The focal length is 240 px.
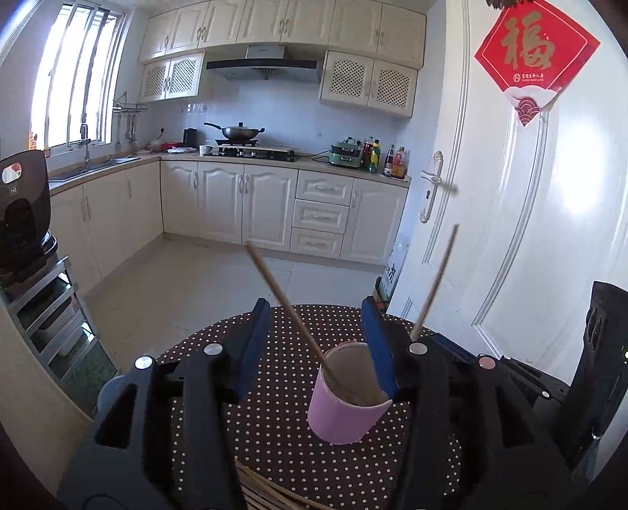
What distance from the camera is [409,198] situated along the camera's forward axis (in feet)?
5.44

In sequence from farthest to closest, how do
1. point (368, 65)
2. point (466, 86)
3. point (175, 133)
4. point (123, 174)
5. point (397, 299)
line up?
1. point (175, 133)
2. point (368, 65)
3. point (123, 174)
4. point (397, 299)
5. point (466, 86)

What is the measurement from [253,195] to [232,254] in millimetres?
507

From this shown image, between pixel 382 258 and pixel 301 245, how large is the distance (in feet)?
2.16

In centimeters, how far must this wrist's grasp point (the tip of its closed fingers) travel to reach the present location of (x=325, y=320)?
29.9

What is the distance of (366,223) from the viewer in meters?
1.79

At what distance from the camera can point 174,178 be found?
171.1 centimetres

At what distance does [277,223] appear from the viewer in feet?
6.01

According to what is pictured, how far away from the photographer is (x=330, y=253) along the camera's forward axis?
191.8 cm

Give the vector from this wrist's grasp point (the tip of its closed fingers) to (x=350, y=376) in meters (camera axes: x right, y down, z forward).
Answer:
(0.034, 0.099, 0.086)

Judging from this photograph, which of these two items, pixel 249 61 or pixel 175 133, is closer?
pixel 249 61

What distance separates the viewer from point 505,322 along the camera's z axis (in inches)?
15.08

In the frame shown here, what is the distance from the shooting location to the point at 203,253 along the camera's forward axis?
5.964 feet

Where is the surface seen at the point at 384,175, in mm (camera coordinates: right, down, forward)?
(518, -521, 1757)

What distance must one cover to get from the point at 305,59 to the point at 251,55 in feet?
1.53

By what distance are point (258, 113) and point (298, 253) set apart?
1.30 meters

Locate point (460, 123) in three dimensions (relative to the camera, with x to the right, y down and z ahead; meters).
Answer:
(0.425, -0.354, 0.560)

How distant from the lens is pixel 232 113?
1926mm

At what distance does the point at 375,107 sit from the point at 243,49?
1202 millimetres

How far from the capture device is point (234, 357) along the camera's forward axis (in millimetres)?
75

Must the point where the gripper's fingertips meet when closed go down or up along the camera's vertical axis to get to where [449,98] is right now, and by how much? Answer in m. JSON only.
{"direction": "up", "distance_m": 0.499}

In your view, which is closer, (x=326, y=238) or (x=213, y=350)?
(x=213, y=350)

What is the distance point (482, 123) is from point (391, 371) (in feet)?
2.22

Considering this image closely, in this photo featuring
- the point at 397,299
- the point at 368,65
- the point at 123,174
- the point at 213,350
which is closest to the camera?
the point at 213,350

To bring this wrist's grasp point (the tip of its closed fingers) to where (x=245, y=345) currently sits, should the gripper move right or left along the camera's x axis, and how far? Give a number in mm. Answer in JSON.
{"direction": "left", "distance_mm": 25}

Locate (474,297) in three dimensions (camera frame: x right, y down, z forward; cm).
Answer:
(38.8, 13.3, 49.6)

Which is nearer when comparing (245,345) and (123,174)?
(245,345)
